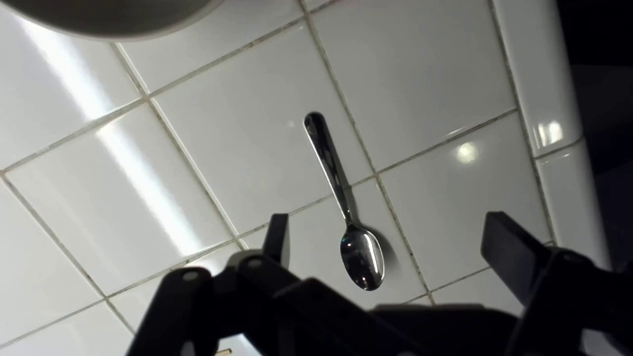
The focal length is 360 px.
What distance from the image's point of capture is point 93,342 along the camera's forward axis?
0.950 feet

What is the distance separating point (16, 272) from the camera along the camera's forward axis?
0.871ft

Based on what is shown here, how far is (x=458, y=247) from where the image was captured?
0.886 ft

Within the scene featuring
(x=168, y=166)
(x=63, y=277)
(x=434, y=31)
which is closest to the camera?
(x=434, y=31)

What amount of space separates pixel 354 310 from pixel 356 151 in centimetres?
16.5

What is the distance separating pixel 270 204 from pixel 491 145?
0.511 feet

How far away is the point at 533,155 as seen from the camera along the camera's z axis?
249 mm

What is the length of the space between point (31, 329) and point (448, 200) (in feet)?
1.092

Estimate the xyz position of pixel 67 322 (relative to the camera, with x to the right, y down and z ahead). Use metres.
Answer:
(-0.195, 0.110, 0.282)

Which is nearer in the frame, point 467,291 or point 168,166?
point 168,166

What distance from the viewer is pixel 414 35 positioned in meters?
0.220

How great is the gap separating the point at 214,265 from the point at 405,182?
15.2 cm

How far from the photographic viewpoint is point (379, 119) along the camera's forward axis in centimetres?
23.6

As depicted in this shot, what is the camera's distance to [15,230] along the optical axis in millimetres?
254

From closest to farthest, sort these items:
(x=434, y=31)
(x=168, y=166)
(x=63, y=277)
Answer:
(x=434, y=31), (x=168, y=166), (x=63, y=277)

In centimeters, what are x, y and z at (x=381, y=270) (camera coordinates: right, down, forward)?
(4.6, 6.6, 26.7)

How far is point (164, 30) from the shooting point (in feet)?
0.524

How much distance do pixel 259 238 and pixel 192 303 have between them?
0.168 meters

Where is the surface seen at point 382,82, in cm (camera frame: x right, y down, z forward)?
(4.0, -6.2, 22.9)

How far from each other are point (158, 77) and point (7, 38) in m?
0.087

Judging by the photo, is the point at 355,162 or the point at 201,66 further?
the point at 355,162

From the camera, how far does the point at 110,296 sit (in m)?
0.276
